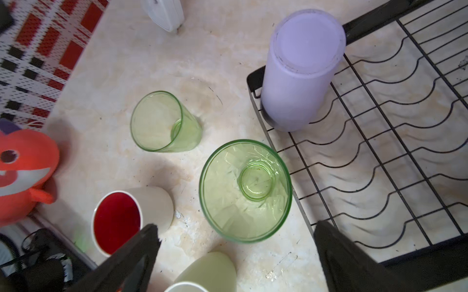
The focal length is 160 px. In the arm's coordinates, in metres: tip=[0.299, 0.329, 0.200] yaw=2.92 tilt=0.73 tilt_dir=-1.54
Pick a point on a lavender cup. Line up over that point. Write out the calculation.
Lavender cup: pixel (301, 71)
Spot straight below the gripper: (259, 203)
Offset right in the picture ≈ 0.050 m
Offset up in the picture ≈ 0.112 m
Picture right, in the arm's axes = (cos(yaw), sin(yaw)) = (cos(2.92), sin(2.92)) = (-0.976, 0.220)
Picture up, in the arm's axes = (-sin(yaw), cos(yaw)) = (-0.220, -0.976)
Move = offset right × picture right + offset up × picture up = 0.050 × (-0.976, 0.220) + 0.112 × (-0.220, -0.976) = (-0.073, -0.098) m
Target = tip + move = (0.299, 0.329) + (-0.073, -0.098) = (0.226, 0.231) m
Distance to move = √((-0.073)² + (-0.098)²) = 0.122 m
Lined up before the move (within 0.02 m)? 0.122 ≥ 0.02, so no
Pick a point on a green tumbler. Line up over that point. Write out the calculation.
Green tumbler: pixel (245, 192)
Spot straight below the gripper: (259, 203)
Offset right in the picture ≈ -0.023 m
Offset up in the picture ≈ 0.016 m
Picture right, in the arm's axes = (cos(yaw), sin(yaw)) = (cos(2.92), sin(2.92)) = (-0.976, 0.220)
Picture up, in the arm's axes = (-sin(yaw), cos(yaw)) = (-0.220, -0.976)
Move = offset right × picture right + offset up × picture up = -0.023 × (-0.976, 0.220) + 0.016 × (-0.220, -0.976) = (0.019, -0.021) m
Target = tip + move = (0.299, 0.329) + (0.019, -0.021) = (0.318, 0.308) m
Distance to move = √(0.019² + (-0.021)²) = 0.028 m
Lined up before the move (within 0.02 m)? 0.028 ≥ 0.02, so no
